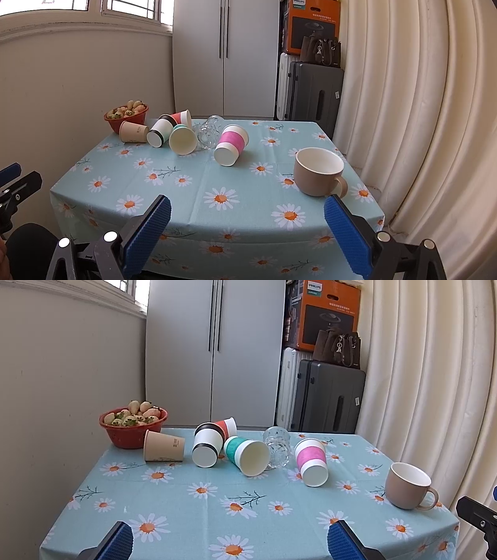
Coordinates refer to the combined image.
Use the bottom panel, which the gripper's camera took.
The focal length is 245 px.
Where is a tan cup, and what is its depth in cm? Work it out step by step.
Pixel: (163, 446)
Endpoints: (143, 446), (184, 449)
Apparent size = sqrt((184 - 143)**2 + (449 - 446)**2) = 41 px
Actual size ~ 8.8 cm
Depth = focal length * actual size / apparent size = 245 * 8.8 / 41 = 52.6 cm
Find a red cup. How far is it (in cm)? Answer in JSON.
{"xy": [226, 426], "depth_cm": 59.6}
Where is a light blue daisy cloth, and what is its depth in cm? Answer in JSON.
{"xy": [230, 508], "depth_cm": 40.4}
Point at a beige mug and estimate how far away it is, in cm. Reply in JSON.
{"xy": [408, 486], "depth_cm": 37.2}
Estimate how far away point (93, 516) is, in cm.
34.6
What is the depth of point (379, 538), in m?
0.333
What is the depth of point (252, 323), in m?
1.582
